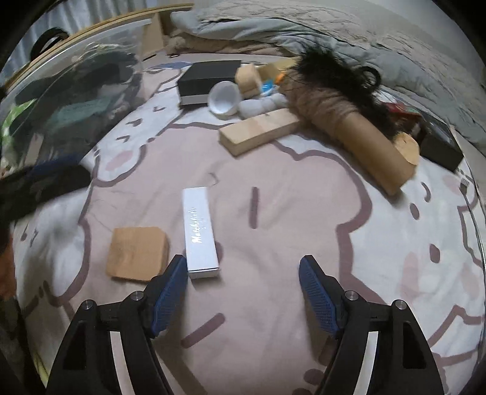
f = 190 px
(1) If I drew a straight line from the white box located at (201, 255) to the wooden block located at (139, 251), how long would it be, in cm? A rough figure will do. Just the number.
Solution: 5
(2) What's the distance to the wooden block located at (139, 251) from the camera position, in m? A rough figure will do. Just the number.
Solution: 0.12
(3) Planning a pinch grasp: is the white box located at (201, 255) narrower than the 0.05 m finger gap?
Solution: yes
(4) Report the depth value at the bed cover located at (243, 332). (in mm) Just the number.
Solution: 98
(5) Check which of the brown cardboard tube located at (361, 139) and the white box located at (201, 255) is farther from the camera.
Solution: brown cardboard tube
